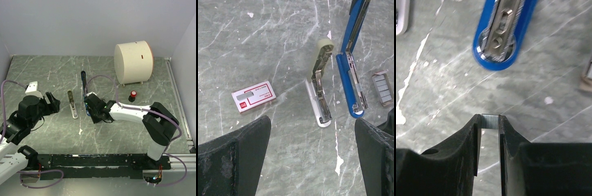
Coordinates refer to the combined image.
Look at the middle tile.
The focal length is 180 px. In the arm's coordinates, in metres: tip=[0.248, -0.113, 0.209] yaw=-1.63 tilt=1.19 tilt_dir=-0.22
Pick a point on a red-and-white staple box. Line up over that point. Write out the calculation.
Red-and-white staple box: at (253, 96)
Spot straight below the gripper: (276, 135)
Error right in the picture ≈ -0.047 m
Error up in the picture ≈ 0.065 m
Picture right, in the arm's axes = (cos(yaw), sin(yaw)) = (cos(-1.63), sin(-1.63)) = (-0.059, -0.998)
Picture up, in the arm's axes = (-sin(yaw), cos(yaw)) = (0.998, -0.059)
Move = error right × picture right + error up × picture up = -0.047 × (-0.059, -0.998) + 0.065 × (0.998, -0.059) = (0.068, 0.043) m
New position = tip + move = (0.248, -0.113) + (0.068, 0.043) = (0.316, -0.070) m
Distance to move = √(0.068² + 0.043²) = 0.080 m
Lined up to begin with (within 0.02 m)? 0.080 ≥ 0.02, so no
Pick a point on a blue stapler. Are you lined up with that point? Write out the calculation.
Blue stapler: at (352, 81)
Spot straight below the gripper: (276, 135)
Error right in the picture ≈ 0.152 m
Error up in the picture ≈ 0.120 m
Picture right, in the arm's axes = (cos(yaw), sin(yaw)) = (cos(-1.63), sin(-1.63)) = (-0.059, -0.998)
Picture up, in the arm's axes = (-sin(yaw), cos(yaw)) = (0.998, -0.059)
Move = error right × picture right + error up × picture up = 0.152 × (-0.059, -0.998) + 0.120 × (0.998, -0.059) = (0.111, -0.159) m
New position = tip + move = (0.248, -0.113) + (0.111, -0.159) = (0.359, -0.272) m
Distance to move = √(0.111² + (-0.159)²) = 0.194 m
Lined up (within 0.02 m)? 0.194 ≥ 0.02, so no
